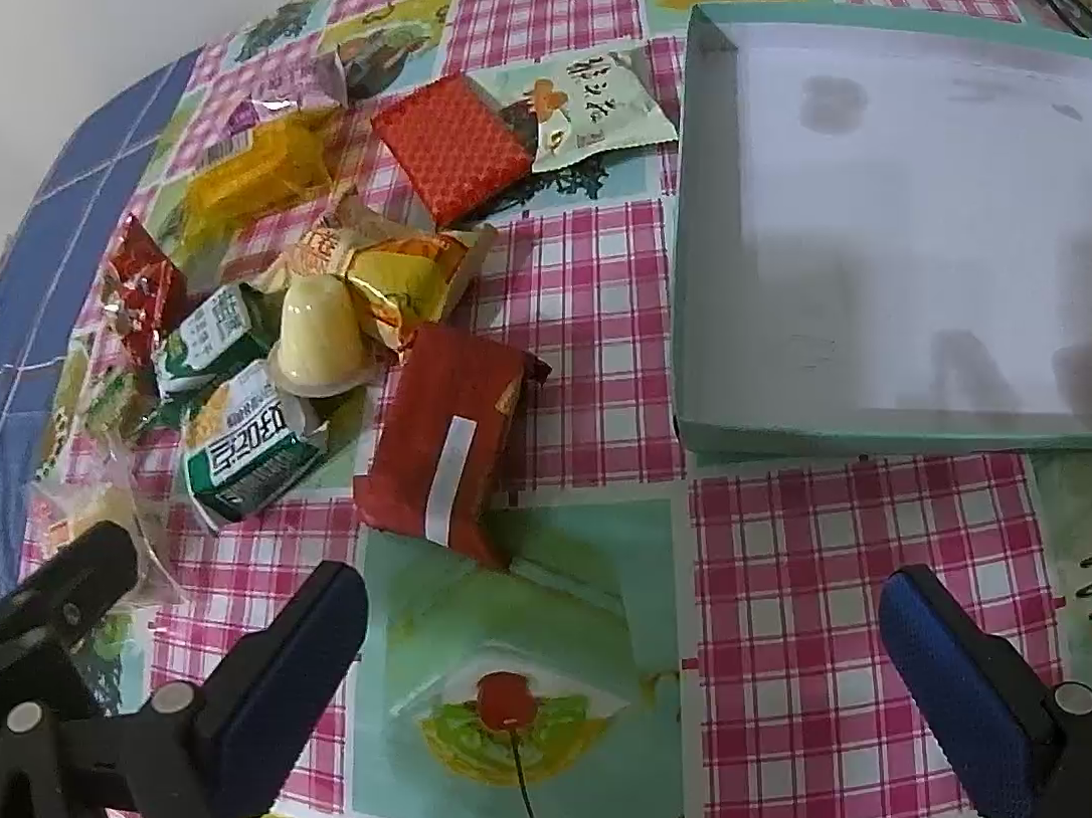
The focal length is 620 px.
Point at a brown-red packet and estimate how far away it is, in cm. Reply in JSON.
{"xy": [446, 422], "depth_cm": 19.7}
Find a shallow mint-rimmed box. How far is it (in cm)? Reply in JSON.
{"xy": [944, 231], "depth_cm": 22.5}
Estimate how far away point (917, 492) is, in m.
0.188
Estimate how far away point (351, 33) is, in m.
0.373
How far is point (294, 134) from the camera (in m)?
0.281
